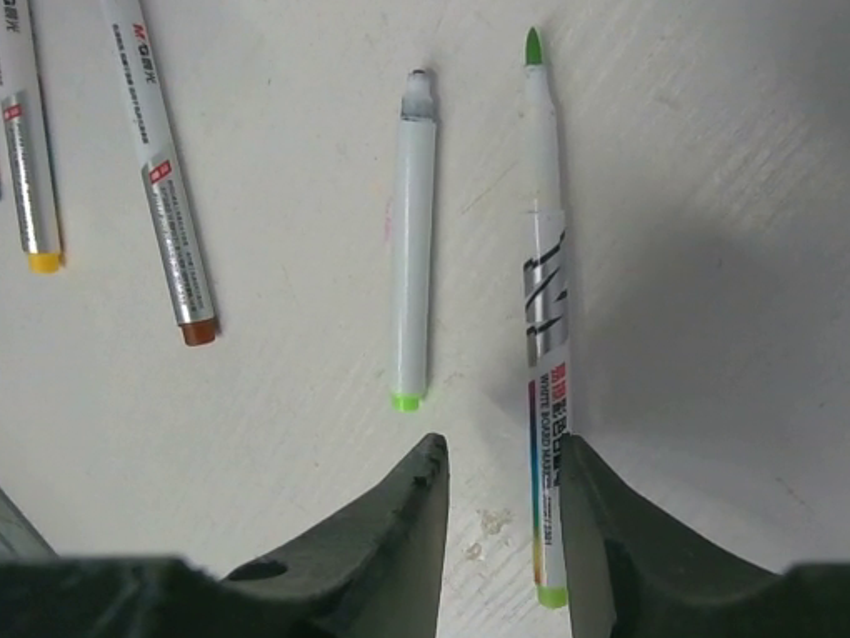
Operator: Am I, at my fingertips, closer than 5 inches to the white pen at x=417, y=129? Write 1 for yes and 0 for no.
Robot: 1
